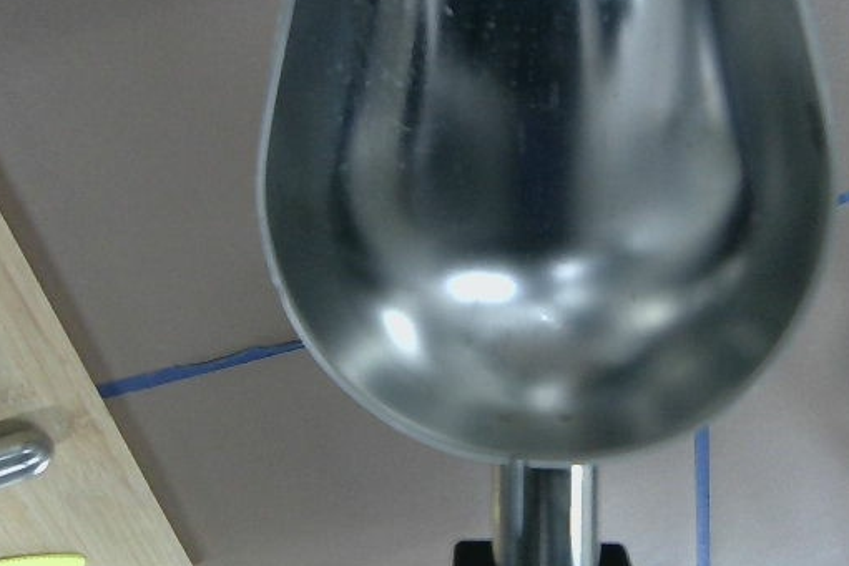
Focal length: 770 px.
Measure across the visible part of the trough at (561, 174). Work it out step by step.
True size ≈ 11.6 cm
Endpoints: (261, 174), (829, 174)
Apparent size = 829 - 261 = 568 px
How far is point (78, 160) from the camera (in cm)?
34.5
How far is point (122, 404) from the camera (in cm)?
40.9
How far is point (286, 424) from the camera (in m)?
0.44
